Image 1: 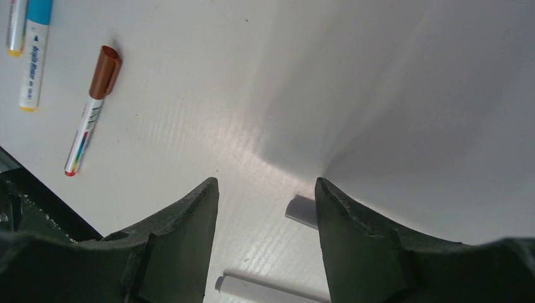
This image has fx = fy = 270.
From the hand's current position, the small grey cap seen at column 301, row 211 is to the right.
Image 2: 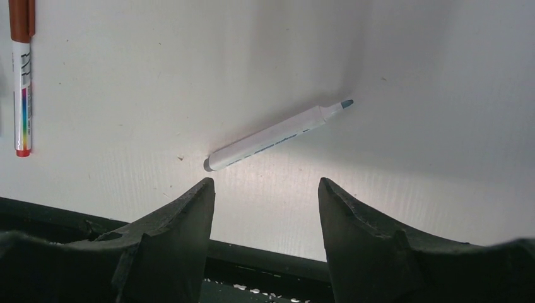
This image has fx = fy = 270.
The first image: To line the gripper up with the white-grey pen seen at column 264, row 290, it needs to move 0.2 centimetres to the left.
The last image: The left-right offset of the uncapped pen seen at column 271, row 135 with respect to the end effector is 0.3 centimetres to the right.
